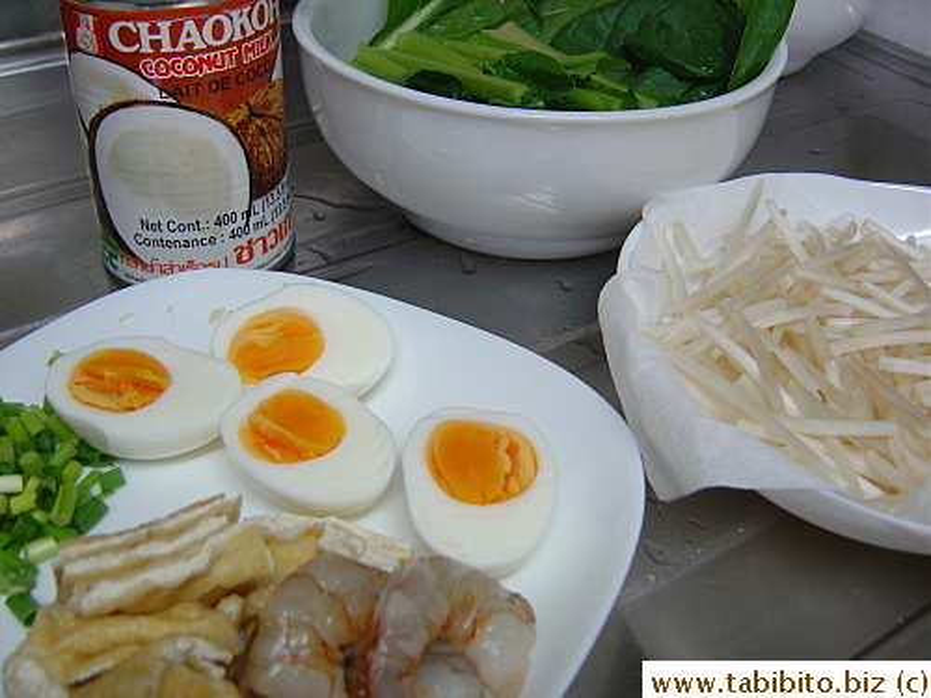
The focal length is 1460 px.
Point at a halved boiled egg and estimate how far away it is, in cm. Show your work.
Pixel: (142, 395)
Edges: (45, 389), (237, 397)
Span in pixels = √((237 − 45)² + (397 − 389)²) = 192 px
Physical span ≈ 5.3 cm
Distance from the camera = focal length × physical span ÷ span in pixels = 1460 × 5.3 ÷ 192 = 40.3 cm
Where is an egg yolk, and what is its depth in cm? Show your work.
Pixel: (481, 460)
Edges: (427, 449), (535, 473)
Span in pixels = √((535 − 427)² + (473 − 449)²) = 111 px
Physical span ≈ 3.0 cm
Distance from the camera = focal length × physical span ÷ span in pixels = 1460 × 3.0 ÷ 111 = 39.5 cm
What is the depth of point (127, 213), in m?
0.441
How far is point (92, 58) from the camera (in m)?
0.413
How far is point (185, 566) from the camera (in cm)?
34.6
